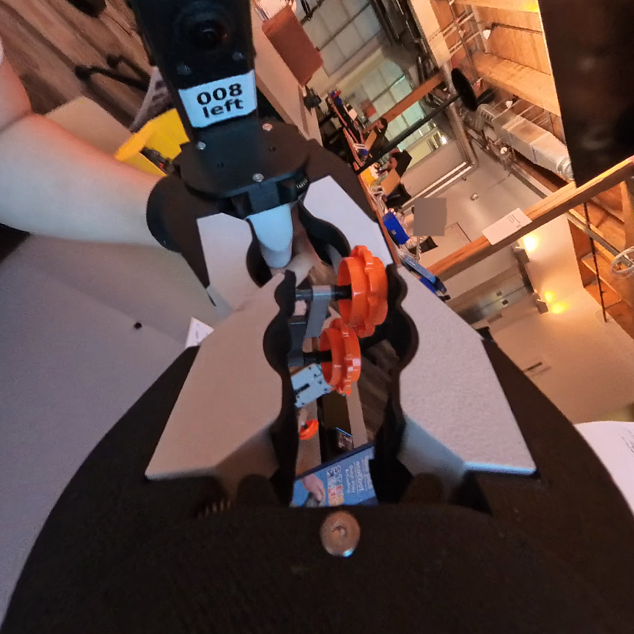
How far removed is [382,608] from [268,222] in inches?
7.32

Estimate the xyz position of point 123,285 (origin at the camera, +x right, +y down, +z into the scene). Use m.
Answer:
(-0.245, -0.045, 0.454)

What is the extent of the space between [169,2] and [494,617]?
0.620 ft

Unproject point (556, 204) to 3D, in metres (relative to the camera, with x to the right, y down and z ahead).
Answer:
(2.410, -1.141, 3.080)

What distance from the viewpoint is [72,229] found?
30.6cm

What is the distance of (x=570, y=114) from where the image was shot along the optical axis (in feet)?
8.06

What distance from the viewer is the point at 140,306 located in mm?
459

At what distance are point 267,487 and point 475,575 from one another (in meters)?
0.04

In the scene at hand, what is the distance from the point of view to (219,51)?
148 millimetres

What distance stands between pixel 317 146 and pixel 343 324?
0.12 meters

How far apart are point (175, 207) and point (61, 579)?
159 mm

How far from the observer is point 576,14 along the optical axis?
2013 mm

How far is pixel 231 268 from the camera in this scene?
0.529 ft

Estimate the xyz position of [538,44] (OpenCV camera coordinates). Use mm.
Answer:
(2988, -3676, 4037)

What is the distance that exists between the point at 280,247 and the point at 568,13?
10.565ft

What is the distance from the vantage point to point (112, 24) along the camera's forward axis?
7.443ft

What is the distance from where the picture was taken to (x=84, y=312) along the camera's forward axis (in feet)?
1.30

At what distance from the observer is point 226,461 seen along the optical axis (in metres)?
0.07
